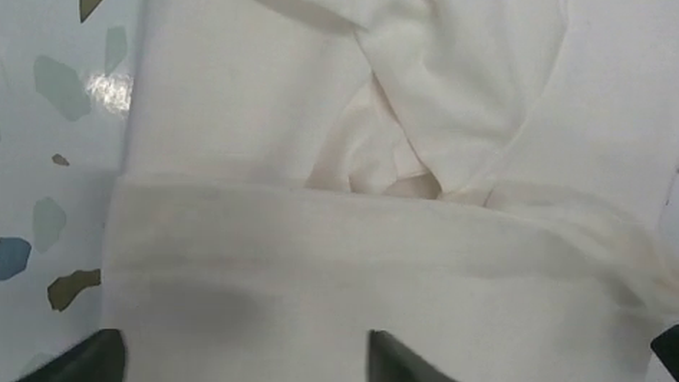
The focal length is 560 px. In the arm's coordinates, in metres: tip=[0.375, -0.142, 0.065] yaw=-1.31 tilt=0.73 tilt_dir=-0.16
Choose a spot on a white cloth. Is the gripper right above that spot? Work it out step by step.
White cloth: pixel (500, 59)
Going straight down, the gripper lands at: (197, 293)
Offset right in the image: about 0.127 m
Offset up in the image: about 0.086 m
Image right, in the arm's axes = (cos(yaw), sin(yaw)) = (cos(-1.31), sin(-1.31)) = (0.258, -0.966)
Image up, in the arm's axes = (-sin(yaw), cos(yaw)) = (0.966, 0.258)
Move = offset right * image right + offset up * image up = 0.127 * (0.258, -0.966) + 0.086 * (0.966, 0.258) = (0.116, -0.100) m
New position = tip + move = (0.375, -0.142) + (0.116, -0.100) = (0.491, -0.242) m
Length of the move = sqrt(0.116^2 + (-0.100)^2) = 0.153 m
Lined up (within 0.02 m)? 0.153 >= 0.02, so no
